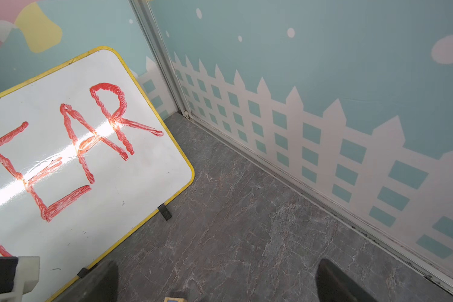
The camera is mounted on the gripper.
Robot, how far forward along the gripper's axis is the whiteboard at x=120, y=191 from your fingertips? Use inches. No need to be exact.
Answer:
Around 9 inches to go.
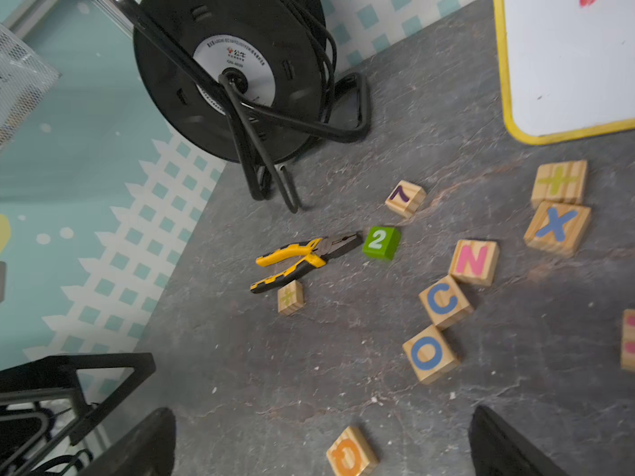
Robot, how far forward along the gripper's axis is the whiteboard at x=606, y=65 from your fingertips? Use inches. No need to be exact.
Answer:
Around 7 inches to go.
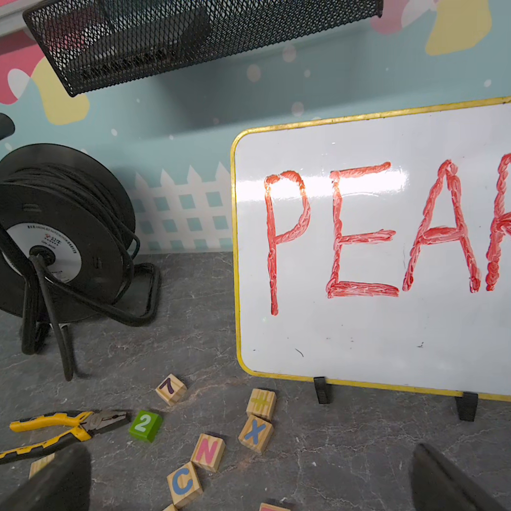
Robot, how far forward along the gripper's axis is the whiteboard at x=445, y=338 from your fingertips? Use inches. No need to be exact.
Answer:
Around 9 inches to go.
